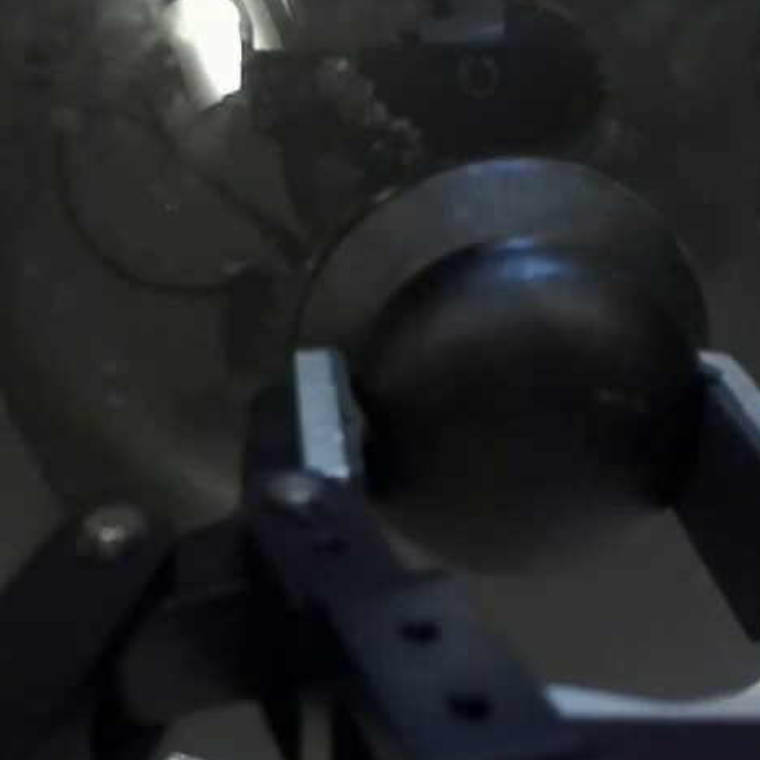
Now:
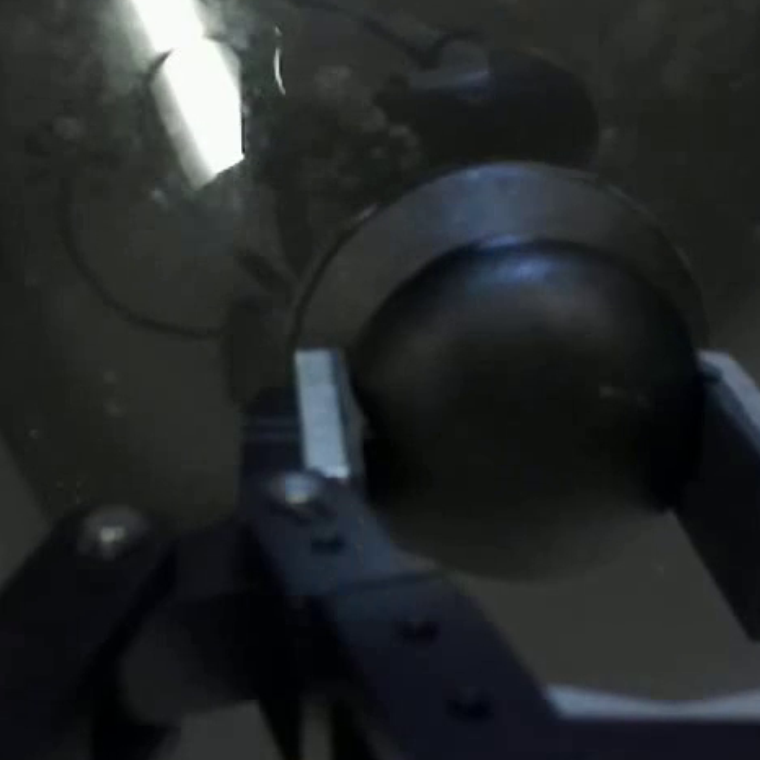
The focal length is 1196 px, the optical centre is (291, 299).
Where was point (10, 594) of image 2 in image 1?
on the gripper
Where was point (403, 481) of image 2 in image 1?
moved
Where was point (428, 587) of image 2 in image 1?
on the gripper
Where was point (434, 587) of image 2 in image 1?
on the gripper
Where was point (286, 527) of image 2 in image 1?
on the gripper
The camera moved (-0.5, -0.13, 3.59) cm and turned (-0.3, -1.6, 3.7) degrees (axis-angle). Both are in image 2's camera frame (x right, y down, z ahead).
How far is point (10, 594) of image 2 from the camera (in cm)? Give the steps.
Same point in image 1: it moves with the camera, so can't triangulate
Depth ≈ 10.7 cm
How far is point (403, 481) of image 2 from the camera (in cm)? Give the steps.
Same point in image 1: it moved, so can't triangulate
Depth ≈ 15.6 cm
